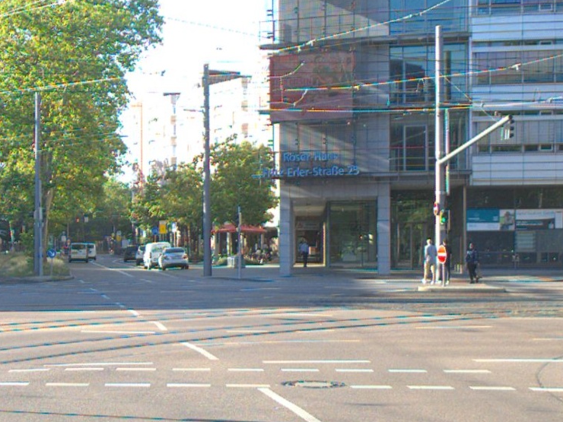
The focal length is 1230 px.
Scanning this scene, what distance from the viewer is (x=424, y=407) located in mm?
12312

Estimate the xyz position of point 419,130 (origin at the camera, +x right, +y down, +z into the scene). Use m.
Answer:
(6.96, -3.91, 63.68)

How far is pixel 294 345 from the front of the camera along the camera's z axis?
19.4 metres

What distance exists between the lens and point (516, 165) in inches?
2426

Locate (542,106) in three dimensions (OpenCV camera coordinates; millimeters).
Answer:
(12622, -4833, 61594)

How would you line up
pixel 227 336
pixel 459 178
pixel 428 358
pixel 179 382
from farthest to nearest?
pixel 459 178 → pixel 227 336 → pixel 428 358 → pixel 179 382

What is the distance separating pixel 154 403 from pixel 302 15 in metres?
54.3

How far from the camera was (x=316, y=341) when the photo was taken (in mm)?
20107

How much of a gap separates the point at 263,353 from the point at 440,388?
4583mm

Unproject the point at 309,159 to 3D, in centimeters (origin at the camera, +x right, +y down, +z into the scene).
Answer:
(139, -252, 6351)

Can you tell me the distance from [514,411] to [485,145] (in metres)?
50.5

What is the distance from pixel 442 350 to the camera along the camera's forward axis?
18.6 metres

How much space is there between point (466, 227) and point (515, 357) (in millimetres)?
46770

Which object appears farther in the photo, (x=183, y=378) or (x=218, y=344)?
(x=218, y=344)

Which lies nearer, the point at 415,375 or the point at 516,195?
the point at 415,375

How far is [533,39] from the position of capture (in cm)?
6182

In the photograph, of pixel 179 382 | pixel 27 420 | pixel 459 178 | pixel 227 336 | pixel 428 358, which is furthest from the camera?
pixel 459 178

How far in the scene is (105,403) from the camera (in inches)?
479

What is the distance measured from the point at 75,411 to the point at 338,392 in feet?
10.6

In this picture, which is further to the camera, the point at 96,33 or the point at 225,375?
the point at 96,33

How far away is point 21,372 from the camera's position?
15.2m

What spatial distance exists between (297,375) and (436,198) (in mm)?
44887

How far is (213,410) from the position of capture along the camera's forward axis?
11.8 m
